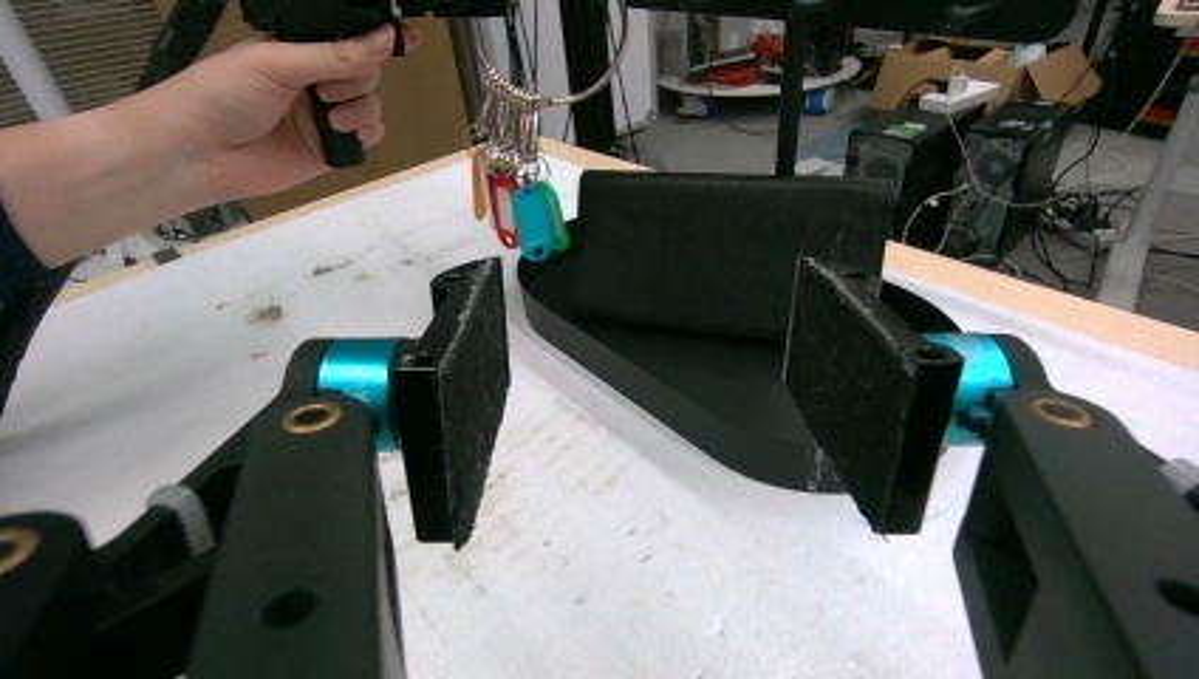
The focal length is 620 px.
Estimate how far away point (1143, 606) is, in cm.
4.7
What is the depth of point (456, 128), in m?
1.991
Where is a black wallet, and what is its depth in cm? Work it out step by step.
Pixel: (694, 241)
Endpoints: (575, 251), (880, 259)
Apparent span = √((880 - 575)² + (259 - 251)²) = 305 px
Physical span ≈ 18.2 cm
Depth = focal length · physical span / apparent span = 620 · 18.2 / 305 = 37.0 cm
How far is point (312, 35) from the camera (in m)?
0.323
